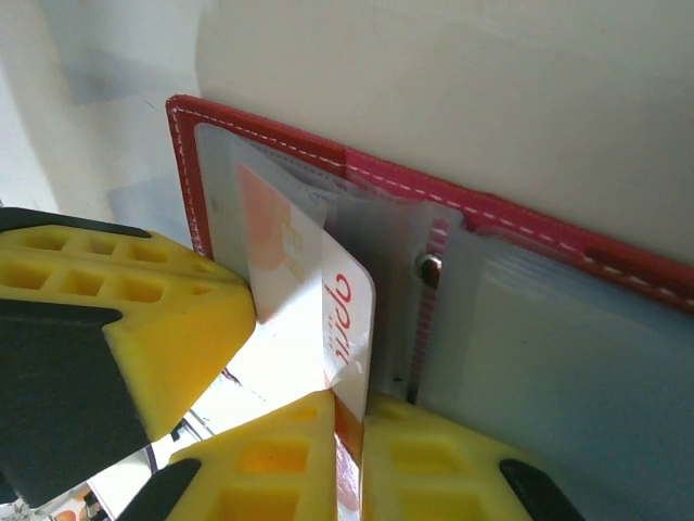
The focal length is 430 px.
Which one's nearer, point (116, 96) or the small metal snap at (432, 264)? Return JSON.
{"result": "small metal snap at (432, 264)"}

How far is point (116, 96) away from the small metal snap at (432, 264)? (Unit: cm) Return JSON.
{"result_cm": 12.6}

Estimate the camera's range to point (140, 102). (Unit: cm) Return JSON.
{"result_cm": 12.9}

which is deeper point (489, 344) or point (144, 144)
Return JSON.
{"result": "point (144, 144)"}

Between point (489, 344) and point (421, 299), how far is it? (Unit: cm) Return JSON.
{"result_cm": 1.4}

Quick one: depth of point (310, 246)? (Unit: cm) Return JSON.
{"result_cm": 8.2}

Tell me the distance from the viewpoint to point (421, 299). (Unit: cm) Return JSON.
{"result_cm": 7.6}

